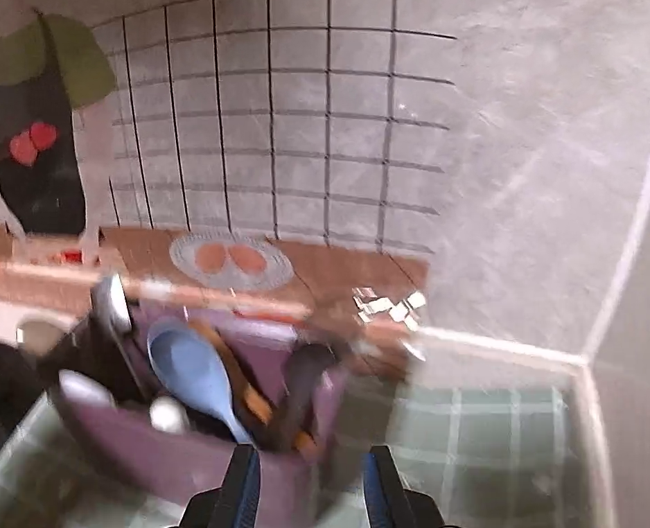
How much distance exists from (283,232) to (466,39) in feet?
0.650

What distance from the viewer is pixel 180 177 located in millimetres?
335

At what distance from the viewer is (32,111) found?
33.6 cm

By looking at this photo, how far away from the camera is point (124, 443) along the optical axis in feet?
0.699

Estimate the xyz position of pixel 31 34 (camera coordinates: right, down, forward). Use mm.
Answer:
(-269, -237, 293)

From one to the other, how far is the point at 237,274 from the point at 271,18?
21.3 cm

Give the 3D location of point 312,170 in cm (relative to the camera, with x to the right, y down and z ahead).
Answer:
(-0.9, -6.8, 30.4)

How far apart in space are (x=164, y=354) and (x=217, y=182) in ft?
0.509

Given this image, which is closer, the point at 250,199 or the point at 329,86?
the point at 329,86

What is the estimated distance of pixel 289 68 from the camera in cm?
27.1

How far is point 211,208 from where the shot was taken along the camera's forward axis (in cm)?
34.2

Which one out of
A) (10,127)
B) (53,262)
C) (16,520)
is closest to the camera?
(16,520)

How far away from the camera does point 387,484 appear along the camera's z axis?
9.3 centimetres

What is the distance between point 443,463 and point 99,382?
26.1cm

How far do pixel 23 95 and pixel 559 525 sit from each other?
582 millimetres

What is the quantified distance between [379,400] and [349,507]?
10.3 centimetres

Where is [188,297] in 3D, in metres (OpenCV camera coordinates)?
(-0.128, 0.029, 0.387)

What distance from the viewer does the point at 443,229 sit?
0.297 meters

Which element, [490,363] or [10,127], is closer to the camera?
[490,363]

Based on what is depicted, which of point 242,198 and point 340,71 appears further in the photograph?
point 242,198

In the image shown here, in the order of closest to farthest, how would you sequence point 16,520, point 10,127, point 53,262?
point 16,520 < point 10,127 < point 53,262

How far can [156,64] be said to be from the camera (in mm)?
289

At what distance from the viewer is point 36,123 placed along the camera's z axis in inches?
13.50
